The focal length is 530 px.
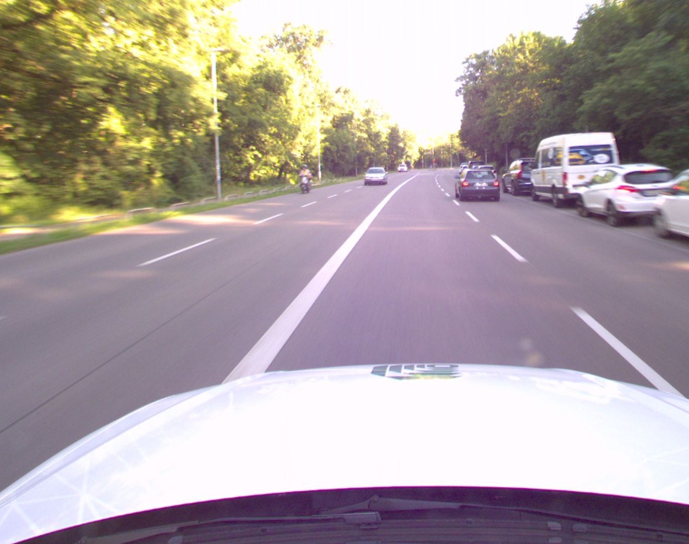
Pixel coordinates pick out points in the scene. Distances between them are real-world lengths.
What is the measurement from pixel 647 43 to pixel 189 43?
1684 centimetres

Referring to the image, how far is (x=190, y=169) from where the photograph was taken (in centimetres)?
2952

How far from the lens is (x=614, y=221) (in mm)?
12445

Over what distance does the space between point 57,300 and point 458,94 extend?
237 feet

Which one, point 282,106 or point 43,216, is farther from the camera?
point 282,106

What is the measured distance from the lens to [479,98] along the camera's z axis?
63608 mm

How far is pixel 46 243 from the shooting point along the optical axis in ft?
38.5

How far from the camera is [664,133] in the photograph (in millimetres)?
18056

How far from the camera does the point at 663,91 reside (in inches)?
696

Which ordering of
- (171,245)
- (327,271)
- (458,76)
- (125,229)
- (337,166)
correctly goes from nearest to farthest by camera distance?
1. (327,271)
2. (171,245)
3. (125,229)
4. (458,76)
5. (337,166)

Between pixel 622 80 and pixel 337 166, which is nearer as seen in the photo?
pixel 622 80

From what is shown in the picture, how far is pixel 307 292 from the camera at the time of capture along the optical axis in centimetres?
673

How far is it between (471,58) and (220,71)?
4833cm

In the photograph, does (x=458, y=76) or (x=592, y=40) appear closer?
(x=592, y=40)

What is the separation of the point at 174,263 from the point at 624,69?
19755 mm

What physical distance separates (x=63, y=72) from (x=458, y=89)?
61319 mm

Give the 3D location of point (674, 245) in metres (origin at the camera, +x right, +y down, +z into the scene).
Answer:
(6.11, -0.44, 9.30)

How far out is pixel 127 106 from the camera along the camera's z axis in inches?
762

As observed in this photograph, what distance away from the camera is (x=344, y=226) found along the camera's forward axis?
13.3 m

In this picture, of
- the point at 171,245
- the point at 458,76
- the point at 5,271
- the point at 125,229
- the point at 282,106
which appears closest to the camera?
the point at 5,271

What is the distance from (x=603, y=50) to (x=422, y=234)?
1634cm

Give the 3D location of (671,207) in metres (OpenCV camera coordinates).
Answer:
(6.30, -1.15, 9.57)

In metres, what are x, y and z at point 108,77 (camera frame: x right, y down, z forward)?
(-8.31, -6.86, 19.15)
